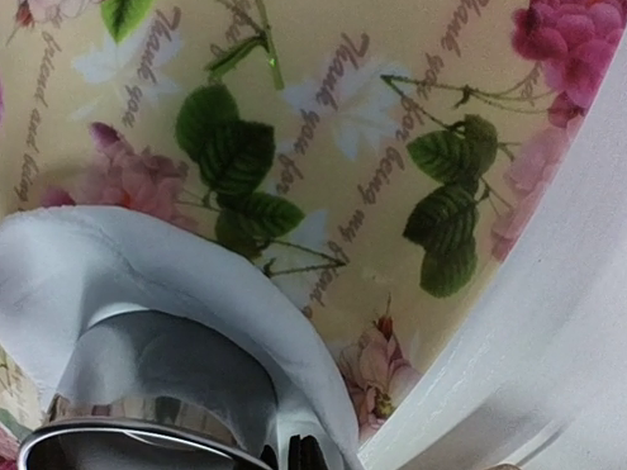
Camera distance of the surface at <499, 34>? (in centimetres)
I'd estimate 7.3 centimetres.
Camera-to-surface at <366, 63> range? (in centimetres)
Roughly 7.8 centimetres from the viewpoint.
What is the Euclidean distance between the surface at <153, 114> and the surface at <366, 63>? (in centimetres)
It comes to 4.4 centimetres.
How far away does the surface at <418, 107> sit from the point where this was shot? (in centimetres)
Looks like 8.1 centimetres.
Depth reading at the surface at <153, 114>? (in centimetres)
The camera is 8.3 centimetres from the surface at <153, 114>.
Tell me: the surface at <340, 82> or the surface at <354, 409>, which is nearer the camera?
The surface at <340, 82>.
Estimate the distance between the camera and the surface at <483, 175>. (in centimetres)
8.2 centimetres from the camera.
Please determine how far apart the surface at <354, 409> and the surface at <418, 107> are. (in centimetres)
It comes to 7.4 centimetres.
